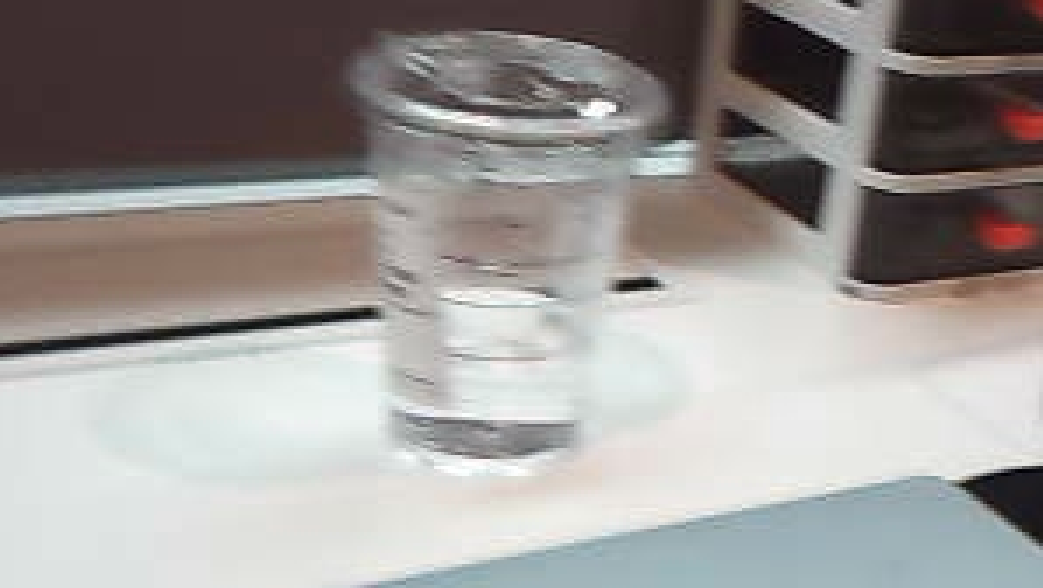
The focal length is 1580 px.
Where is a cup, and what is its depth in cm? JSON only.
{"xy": [505, 138], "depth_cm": 44.1}
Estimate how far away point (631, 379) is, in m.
0.581
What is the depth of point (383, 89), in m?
0.453
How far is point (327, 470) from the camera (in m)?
0.495
